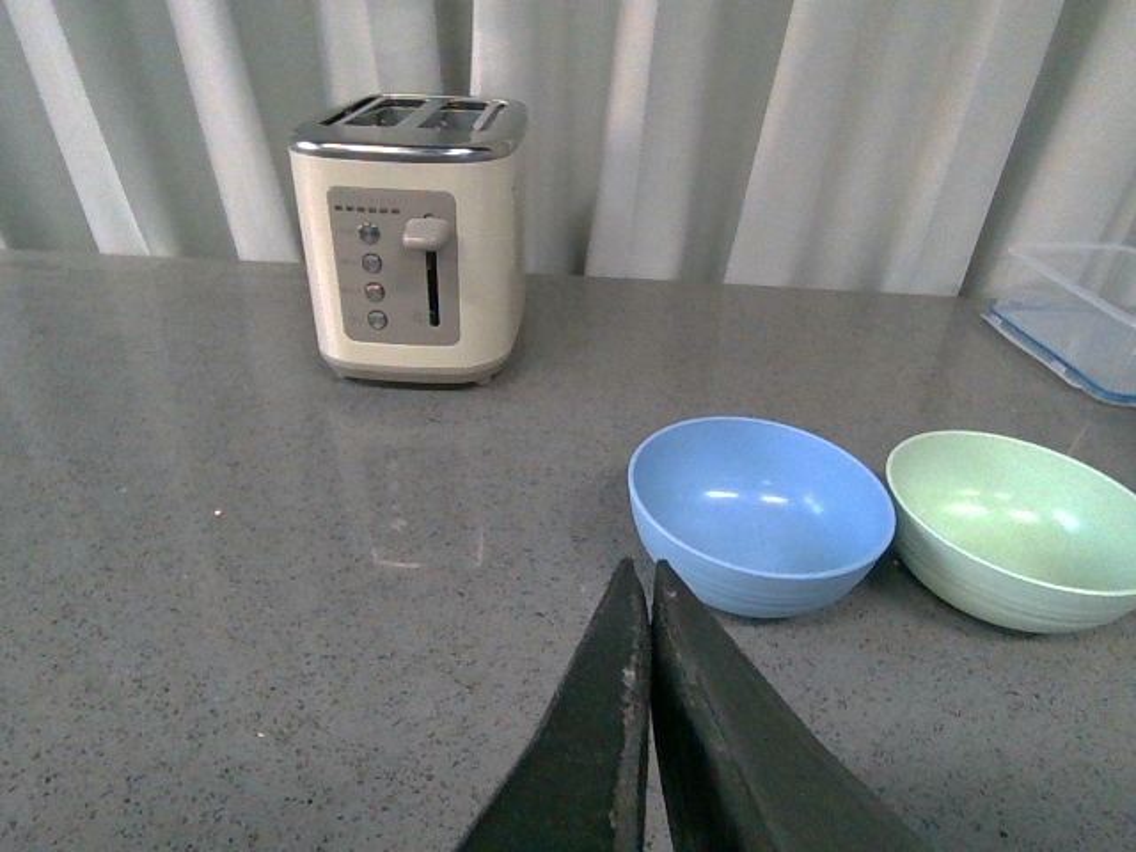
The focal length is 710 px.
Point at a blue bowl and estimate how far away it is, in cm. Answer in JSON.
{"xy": [762, 513], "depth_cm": 40.5}
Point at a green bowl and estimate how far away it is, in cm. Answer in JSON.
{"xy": [1016, 526], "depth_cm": 40.4}
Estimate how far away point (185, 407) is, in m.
0.511
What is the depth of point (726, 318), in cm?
70.3
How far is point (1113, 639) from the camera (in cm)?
35.0
